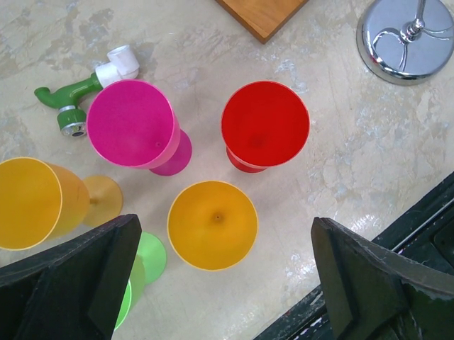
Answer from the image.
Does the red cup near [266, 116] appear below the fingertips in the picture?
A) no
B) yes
A
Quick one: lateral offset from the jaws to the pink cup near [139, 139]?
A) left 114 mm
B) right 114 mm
A
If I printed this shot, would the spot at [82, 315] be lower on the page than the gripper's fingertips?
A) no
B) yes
B
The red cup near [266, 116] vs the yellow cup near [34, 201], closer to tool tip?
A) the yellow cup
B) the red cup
B
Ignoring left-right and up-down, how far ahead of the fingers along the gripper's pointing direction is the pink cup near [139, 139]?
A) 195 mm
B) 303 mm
A
